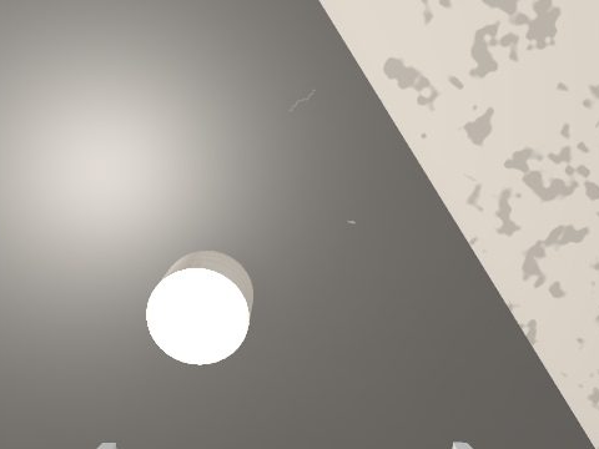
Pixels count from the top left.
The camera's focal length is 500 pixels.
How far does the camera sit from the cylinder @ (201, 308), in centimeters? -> About 14.6 centimeters.
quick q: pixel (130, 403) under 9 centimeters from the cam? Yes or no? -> No.
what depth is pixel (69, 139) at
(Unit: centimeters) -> About 15.6 centimeters.
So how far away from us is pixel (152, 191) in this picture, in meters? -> About 0.160 meters.
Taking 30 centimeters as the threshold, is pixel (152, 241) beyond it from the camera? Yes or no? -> No.
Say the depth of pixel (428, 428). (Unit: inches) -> About 7.1 inches.
